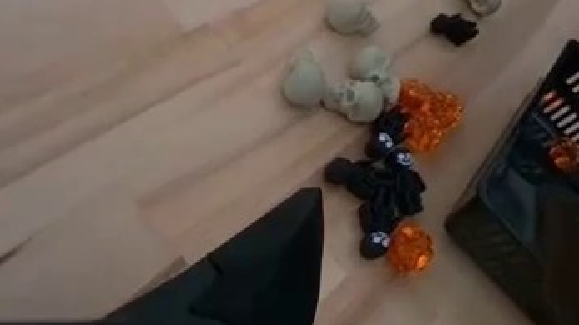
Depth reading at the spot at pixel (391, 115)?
29.1 cm
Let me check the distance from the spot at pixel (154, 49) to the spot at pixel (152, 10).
2.2 cm
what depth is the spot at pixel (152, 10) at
27.1 cm
